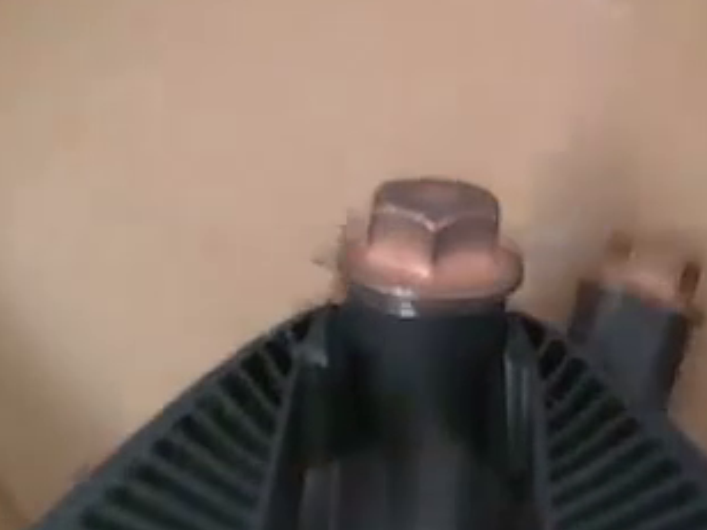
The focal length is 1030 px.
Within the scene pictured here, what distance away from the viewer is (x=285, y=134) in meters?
0.18

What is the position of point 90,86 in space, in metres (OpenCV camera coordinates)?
(-0.045, -0.031, 0.181)

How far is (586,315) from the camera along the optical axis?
153 millimetres

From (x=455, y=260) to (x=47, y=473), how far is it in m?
0.09

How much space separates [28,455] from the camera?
0.563 ft

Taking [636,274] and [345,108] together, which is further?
[345,108]

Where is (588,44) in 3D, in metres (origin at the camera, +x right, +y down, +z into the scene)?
(0.041, -0.038, 0.176)

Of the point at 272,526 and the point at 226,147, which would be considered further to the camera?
the point at 226,147

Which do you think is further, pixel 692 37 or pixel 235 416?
pixel 692 37

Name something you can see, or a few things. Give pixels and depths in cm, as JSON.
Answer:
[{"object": "cardboard box", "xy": [70, 106], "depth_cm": 18.1}, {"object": "sleeved bolt", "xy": [432, 239], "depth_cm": 11.4}]

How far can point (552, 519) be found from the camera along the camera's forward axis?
0.09 meters

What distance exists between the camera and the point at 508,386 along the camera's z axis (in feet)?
0.39

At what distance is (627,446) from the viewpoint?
0.10 meters

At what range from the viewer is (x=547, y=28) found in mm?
177

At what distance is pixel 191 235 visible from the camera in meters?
0.18

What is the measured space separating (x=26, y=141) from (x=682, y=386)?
0.12 m

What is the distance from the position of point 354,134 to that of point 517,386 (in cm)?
7.2

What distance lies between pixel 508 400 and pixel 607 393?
0.043ft
